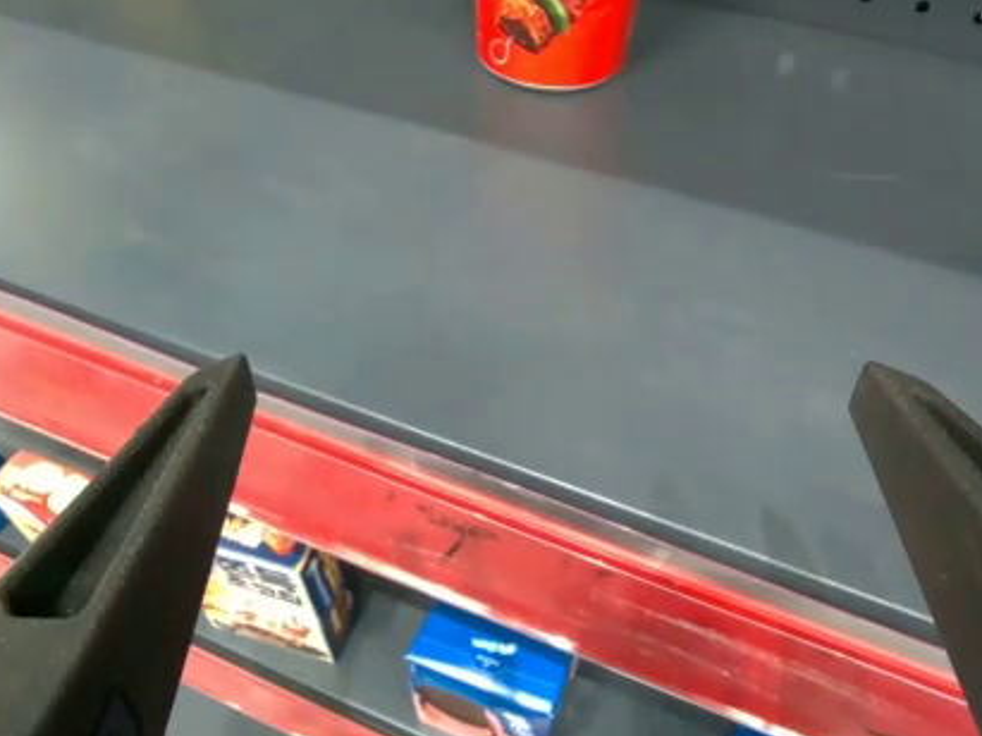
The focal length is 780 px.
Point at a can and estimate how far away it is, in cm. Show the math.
Location: (550, 22)
Endpoints: (479, 34), (629, 34)
Span in pixels = 629 − 479 = 150 px
Actual span ≈ 7.0 cm
Distance from the camera = focal length × actual span / span in pixels = 780 × 7.0 / 150 = 36.4 cm
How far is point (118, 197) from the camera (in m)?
0.312
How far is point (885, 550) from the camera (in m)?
0.239
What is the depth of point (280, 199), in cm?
31.7
